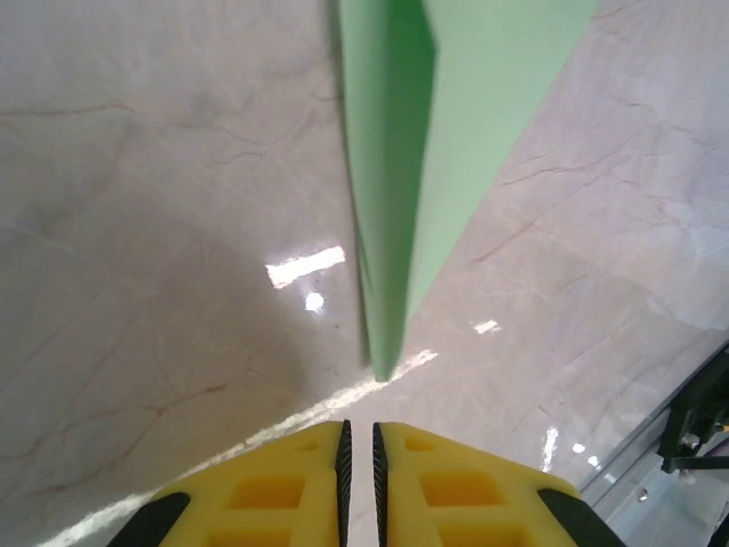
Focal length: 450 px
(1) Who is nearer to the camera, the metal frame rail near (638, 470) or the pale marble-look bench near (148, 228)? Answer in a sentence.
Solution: That would be the pale marble-look bench.
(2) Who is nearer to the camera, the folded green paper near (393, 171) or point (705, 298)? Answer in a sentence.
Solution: That would be the folded green paper near (393, 171).
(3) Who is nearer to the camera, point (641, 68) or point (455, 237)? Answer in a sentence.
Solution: That would be point (455, 237).
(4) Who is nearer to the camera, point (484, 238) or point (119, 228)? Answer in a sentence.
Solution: That would be point (119, 228).
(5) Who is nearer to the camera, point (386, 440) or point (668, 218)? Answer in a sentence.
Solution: That would be point (386, 440).
